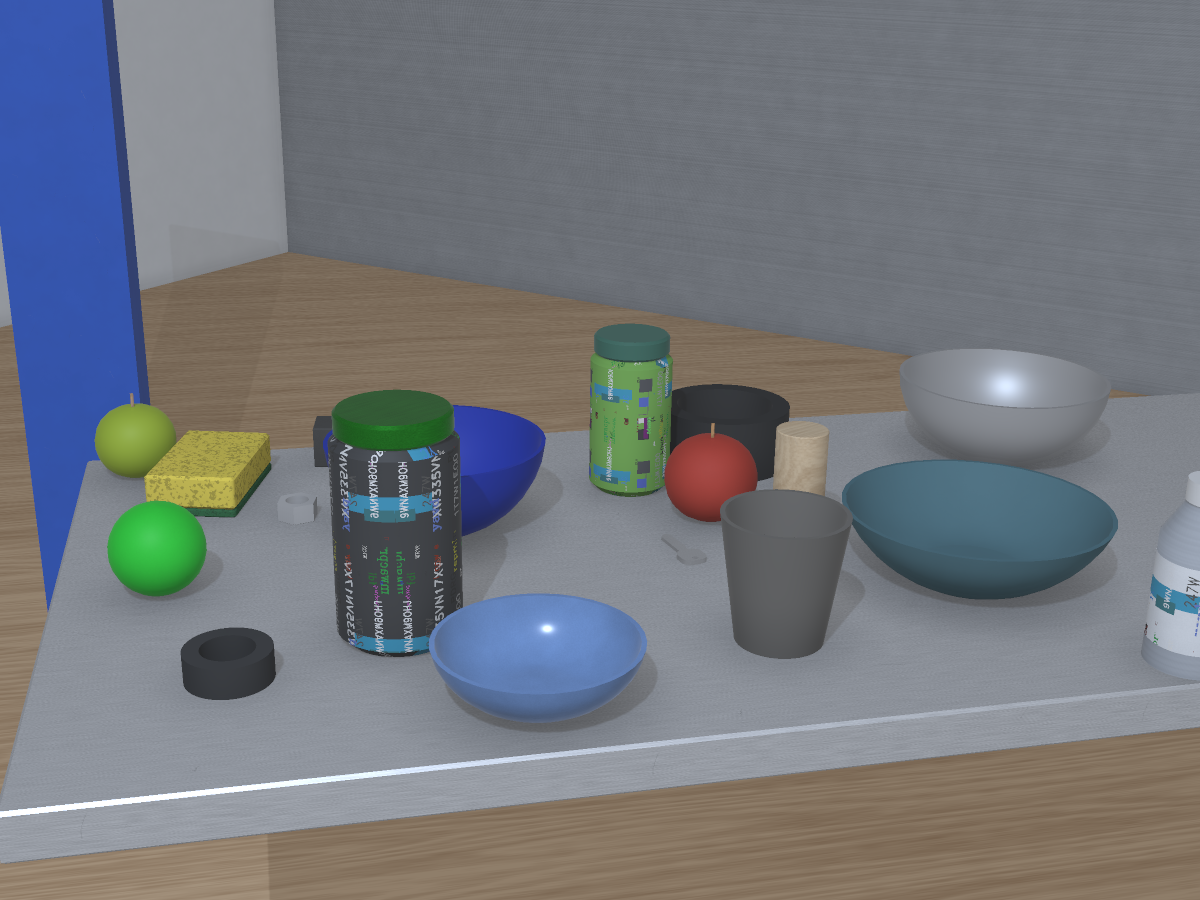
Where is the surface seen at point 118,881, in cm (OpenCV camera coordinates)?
(-56.8, 50.9, 177.8)

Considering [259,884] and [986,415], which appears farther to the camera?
[259,884]

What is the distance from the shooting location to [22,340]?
2.014 meters

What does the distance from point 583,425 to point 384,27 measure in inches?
69.07

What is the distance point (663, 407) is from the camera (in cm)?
111.6

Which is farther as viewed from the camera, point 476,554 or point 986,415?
point 986,415

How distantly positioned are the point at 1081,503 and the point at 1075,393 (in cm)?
25.3

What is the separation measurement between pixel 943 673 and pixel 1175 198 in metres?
2.893

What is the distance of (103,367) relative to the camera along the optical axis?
2050 millimetres

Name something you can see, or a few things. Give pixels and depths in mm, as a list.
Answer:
- key (684, 552): 1030 mm
- cup (783, 569): 865 mm

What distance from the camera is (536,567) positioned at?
1012 mm

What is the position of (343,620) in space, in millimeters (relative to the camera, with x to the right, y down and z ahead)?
(-152, 101, 891)

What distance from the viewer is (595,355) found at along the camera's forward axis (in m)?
1.118

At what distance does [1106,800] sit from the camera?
1970 mm

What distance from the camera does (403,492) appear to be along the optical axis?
2.785 ft

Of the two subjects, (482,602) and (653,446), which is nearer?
(482,602)

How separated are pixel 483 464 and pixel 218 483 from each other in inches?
7.58

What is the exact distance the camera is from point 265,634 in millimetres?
873
